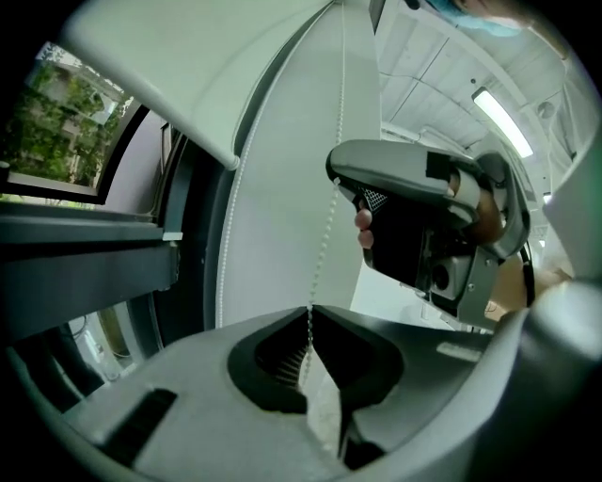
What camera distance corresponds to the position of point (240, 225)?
0.689ft

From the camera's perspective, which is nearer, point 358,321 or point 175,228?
point 358,321

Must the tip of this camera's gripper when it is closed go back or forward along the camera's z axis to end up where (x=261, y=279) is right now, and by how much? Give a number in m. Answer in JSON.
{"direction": "forward", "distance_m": 0.103}

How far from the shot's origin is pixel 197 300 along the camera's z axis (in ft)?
0.625

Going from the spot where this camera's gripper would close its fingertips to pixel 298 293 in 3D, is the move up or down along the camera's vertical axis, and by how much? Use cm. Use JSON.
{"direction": "down", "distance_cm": 2.9}

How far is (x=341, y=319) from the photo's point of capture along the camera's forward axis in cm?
8.0

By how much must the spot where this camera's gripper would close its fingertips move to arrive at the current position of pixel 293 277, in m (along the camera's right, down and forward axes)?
(-0.022, 0.003, 0.102)

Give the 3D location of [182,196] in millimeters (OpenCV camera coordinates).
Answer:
(-164, -60, 154)

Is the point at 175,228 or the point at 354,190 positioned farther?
the point at 175,228

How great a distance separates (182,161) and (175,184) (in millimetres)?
31

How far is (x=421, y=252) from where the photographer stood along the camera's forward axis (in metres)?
0.090

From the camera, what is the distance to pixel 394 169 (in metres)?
0.065

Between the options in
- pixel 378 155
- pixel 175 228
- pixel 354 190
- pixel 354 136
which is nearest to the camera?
pixel 378 155

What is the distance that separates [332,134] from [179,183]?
24.0 cm

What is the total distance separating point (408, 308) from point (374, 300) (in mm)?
500

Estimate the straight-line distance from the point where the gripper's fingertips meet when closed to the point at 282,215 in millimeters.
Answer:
140

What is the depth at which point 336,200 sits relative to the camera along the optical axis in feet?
0.667

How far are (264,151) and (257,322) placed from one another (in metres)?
0.236

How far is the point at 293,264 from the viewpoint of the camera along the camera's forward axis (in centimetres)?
21.1

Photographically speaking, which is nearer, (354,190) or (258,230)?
(354,190)

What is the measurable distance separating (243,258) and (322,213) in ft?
0.460

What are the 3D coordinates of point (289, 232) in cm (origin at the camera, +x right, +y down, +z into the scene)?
(-2.1, -1.1, 20.9)

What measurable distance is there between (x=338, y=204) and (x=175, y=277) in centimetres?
27.6

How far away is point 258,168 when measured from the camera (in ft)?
0.676

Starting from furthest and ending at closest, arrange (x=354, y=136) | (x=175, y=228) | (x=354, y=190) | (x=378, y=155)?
(x=354, y=136), (x=175, y=228), (x=354, y=190), (x=378, y=155)

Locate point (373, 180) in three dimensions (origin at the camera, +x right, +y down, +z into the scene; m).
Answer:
(0.042, -0.036, 0.076)

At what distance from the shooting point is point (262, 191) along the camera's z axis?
20.8 cm
